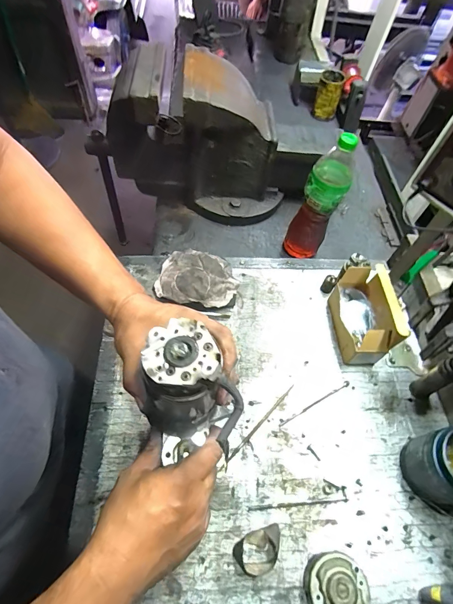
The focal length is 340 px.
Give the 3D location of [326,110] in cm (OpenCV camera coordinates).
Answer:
(30.3, -57.8, 101.4)

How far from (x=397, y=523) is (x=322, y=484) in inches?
4.40

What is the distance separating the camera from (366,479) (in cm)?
50.0

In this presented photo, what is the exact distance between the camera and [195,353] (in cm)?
28.8

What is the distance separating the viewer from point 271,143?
0.662 m

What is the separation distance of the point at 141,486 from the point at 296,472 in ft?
0.904

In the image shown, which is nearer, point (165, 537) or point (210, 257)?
point (165, 537)

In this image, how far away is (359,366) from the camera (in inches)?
23.43

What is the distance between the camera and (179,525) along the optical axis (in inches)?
11.72

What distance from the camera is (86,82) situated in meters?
1.949

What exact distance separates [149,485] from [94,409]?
25.9 cm

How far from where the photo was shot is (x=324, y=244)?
2.632 ft

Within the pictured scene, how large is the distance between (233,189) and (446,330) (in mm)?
529

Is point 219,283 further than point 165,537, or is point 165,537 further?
point 219,283

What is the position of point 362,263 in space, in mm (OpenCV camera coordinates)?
(250, -71, 616)

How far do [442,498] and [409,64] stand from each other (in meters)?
2.620

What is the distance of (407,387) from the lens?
1.915ft

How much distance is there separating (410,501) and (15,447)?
20.43 inches

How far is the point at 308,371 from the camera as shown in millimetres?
583

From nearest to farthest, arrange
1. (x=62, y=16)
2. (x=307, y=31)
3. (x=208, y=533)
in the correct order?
(x=208, y=533) < (x=307, y=31) < (x=62, y=16)

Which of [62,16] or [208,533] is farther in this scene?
[62,16]

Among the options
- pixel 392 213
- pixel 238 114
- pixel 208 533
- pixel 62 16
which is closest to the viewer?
pixel 208 533

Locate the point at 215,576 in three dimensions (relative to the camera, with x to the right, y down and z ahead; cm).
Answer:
(-1.4, 35.0, 42.8)
